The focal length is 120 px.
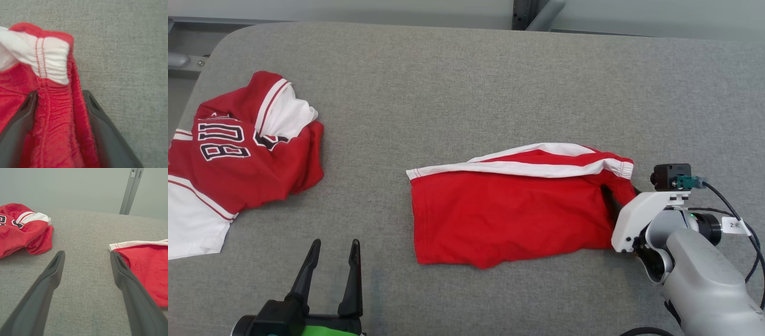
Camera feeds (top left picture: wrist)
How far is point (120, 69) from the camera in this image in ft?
0.334

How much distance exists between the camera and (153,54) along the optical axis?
0.352ft

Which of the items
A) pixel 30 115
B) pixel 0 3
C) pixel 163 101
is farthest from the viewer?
pixel 0 3

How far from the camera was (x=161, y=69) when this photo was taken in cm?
10.3

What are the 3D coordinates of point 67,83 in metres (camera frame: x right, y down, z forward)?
(-0.012, -0.001, 0.084)

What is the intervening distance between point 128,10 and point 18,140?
139 mm

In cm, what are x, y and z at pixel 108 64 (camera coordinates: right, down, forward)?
(1.9, -1.5, 10.3)

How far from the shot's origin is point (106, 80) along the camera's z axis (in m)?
0.099

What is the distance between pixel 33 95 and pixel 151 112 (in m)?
0.081

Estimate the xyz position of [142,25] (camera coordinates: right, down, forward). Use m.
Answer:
(0.048, -0.050, 0.117)

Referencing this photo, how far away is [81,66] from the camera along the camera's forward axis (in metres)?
0.101

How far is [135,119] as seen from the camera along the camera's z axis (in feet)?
0.297

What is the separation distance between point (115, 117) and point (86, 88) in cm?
2.8

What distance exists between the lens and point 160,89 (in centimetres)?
9.8

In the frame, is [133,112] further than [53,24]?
No

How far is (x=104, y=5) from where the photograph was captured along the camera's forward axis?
0.410ft

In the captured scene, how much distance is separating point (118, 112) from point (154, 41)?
0.066 m

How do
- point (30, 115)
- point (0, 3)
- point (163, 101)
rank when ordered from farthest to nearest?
point (0, 3), point (163, 101), point (30, 115)

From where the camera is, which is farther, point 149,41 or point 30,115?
point 149,41

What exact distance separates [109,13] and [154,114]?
0.093 m

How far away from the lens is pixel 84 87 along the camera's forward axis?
0.315 feet

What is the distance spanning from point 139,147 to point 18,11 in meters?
0.166

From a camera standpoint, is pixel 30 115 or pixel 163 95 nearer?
pixel 30 115
